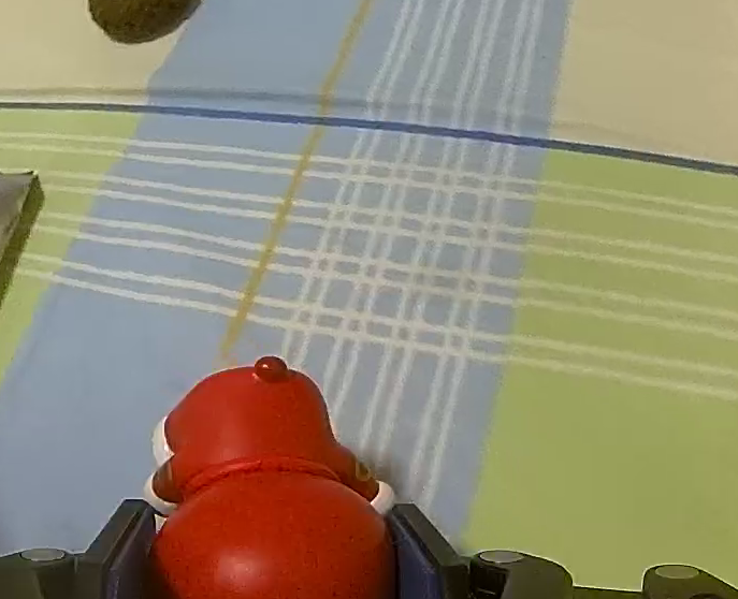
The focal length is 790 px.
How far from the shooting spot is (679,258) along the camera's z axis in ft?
0.71

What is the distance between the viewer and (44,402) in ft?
0.73

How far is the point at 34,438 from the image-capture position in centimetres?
21.8

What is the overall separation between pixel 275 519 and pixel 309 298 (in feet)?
0.38

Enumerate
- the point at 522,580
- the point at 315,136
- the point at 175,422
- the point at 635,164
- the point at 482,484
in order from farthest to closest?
1. the point at 315,136
2. the point at 635,164
3. the point at 482,484
4. the point at 175,422
5. the point at 522,580

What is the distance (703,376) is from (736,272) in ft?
0.11

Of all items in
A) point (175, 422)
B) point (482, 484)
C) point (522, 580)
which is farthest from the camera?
point (482, 484)

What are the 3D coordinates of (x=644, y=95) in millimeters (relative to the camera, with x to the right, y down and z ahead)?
(91, -67, 248)

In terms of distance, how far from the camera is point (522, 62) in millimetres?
262

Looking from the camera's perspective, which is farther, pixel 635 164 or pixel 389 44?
pixel 389 44

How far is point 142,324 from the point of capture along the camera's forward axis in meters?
0.23

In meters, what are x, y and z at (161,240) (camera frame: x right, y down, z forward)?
(-0.065, -0.019, 0.248)

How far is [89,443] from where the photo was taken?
0.21 metres

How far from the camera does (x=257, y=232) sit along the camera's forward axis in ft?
0.80

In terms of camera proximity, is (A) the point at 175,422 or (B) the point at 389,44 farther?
(B) the point at 389,44

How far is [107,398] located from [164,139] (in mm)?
98

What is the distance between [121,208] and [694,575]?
217 millimetres

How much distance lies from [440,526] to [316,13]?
0.19m

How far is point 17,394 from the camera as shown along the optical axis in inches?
8.92

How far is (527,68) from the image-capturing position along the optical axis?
260 millimetres

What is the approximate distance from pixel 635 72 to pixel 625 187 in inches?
1.94

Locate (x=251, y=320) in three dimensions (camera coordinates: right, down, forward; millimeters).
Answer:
(-33, 6, 228)

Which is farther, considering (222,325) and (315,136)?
(315,136)
